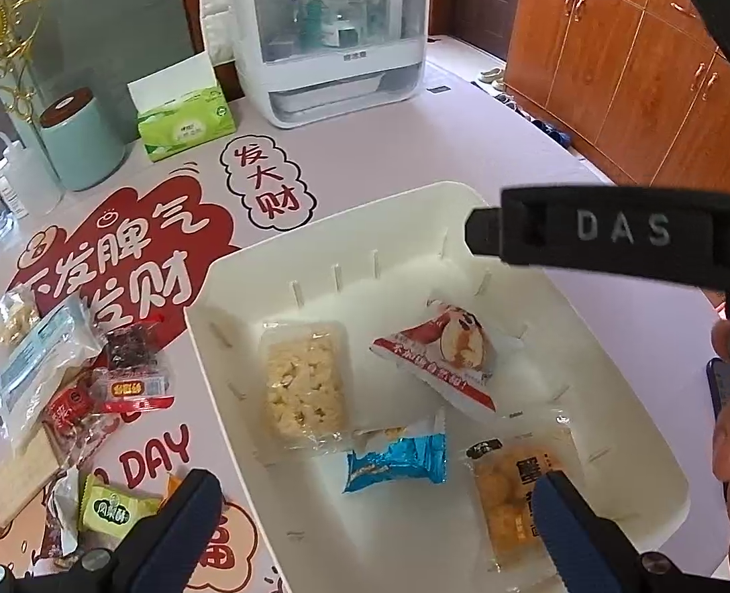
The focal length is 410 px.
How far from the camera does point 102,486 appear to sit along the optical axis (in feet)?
0.842

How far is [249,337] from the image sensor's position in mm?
341

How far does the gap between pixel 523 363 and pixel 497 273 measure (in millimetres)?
78

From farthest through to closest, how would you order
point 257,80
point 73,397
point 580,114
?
point 580,114, point 257,80, point 73,397

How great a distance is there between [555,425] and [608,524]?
0.214 m

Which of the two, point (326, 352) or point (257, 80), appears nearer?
point (326, 352)

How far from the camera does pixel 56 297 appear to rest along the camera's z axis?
0.386m

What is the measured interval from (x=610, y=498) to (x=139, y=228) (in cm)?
55.5

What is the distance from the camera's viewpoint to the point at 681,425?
0.959 feet

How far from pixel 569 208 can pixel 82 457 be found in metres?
0.381

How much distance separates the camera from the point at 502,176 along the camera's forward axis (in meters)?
0.482

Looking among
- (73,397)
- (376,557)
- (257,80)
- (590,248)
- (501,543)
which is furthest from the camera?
(257,80)

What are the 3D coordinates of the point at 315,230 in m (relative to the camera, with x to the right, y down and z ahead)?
(-0.037, -0.050, 0.308)

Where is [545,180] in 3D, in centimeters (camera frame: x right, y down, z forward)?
(22.9, -15.6, 48.3)

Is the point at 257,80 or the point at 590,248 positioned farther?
the point at 257,80

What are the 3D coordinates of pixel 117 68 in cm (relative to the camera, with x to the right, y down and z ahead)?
(-38.8, -38.5, 50.0)

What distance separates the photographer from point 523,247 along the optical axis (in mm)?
92

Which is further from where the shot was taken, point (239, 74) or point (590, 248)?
point (239, 74)

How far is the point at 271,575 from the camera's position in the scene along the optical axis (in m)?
0.235

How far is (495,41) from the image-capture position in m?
2.457

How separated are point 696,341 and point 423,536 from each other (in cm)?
36.3

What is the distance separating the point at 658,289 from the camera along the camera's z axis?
0.385 meters

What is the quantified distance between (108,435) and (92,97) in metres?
0.462
